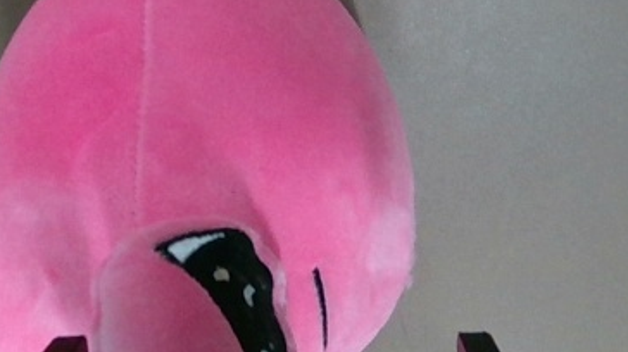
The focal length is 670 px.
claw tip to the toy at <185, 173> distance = 49 millimetres
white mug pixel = Not in this picture
